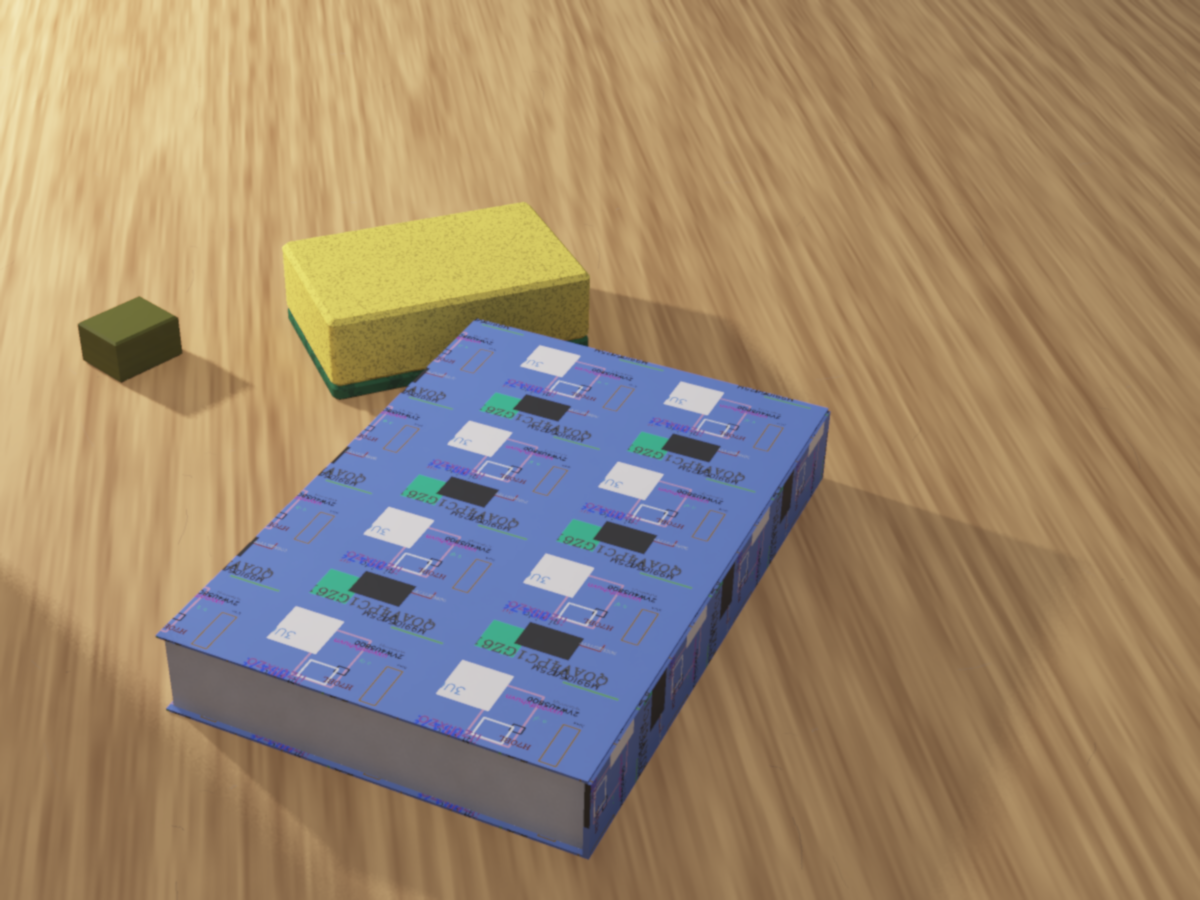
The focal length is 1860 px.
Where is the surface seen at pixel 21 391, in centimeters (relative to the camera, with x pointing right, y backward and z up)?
(-22.8, -73.4, 2.3)

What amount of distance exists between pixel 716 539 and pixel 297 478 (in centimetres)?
17.0

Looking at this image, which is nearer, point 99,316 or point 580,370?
point 580,370

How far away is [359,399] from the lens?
0.736 metres

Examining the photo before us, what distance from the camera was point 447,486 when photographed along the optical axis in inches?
25.01

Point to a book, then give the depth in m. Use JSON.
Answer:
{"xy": [505, 581], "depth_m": 0.593}

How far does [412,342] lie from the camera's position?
0.733 metres

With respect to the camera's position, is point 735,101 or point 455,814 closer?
point 455,814

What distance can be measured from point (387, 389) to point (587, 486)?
0.135 m

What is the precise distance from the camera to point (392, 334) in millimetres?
727

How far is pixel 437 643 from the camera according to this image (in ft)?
1.862

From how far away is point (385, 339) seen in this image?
0.727m

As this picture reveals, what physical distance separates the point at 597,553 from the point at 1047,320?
28.8cm

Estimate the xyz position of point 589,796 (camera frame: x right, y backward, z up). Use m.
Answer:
(-0.003, -0.523, -0.097)

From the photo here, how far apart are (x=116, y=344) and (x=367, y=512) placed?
168mm

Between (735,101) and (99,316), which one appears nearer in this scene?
(99,316)

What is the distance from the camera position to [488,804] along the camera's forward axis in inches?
21.51

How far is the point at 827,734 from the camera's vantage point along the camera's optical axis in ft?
1.914
